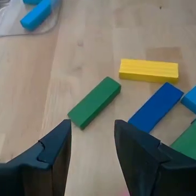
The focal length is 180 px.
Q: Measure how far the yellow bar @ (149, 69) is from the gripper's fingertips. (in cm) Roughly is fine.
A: Something like 15 centimetres.
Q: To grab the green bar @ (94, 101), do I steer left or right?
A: Hmm, right.
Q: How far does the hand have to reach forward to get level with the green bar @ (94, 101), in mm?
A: Roughly 107 millimetres ahead of the tips.
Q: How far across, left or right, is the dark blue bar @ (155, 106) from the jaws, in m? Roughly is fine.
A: Something like 0.08 metres to the right.
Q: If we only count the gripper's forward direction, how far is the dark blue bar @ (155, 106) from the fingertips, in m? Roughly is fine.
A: It's 0.09 metres.
